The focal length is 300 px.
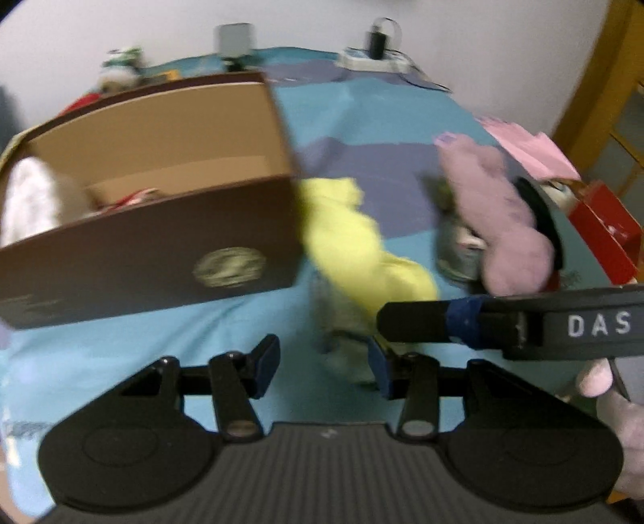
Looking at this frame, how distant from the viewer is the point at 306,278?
9.52 inches

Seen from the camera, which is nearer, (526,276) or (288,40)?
(526,276)

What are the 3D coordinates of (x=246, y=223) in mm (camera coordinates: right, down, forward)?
(-50, -25, 168)

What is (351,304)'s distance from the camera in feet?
0.664

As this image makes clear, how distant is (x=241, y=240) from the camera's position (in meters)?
0.177

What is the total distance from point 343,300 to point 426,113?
430mm

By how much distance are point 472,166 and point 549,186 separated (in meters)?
0.617

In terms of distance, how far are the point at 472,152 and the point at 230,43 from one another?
1.614 feet

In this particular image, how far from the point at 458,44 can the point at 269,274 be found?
2.876 ft

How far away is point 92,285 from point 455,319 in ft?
0.733

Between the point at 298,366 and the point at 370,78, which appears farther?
the point at 370,78

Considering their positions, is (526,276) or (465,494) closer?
(465,494)

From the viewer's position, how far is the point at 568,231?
341mm

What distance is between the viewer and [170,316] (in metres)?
0.206

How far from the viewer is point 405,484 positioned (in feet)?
0.138

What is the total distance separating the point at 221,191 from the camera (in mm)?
144

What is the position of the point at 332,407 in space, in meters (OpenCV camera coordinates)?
(0.000, 0.093, 0.185)

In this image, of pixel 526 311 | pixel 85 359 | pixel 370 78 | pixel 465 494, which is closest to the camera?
pixel 465 494

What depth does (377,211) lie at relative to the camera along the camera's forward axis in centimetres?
30.1

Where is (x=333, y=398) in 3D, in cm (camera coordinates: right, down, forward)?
(0.1, 8.8, 18.9)

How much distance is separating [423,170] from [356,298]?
0.237m

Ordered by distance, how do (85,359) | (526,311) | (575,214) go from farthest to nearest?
(575,214), (85,359), (526,311)

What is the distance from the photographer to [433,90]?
1.820ft
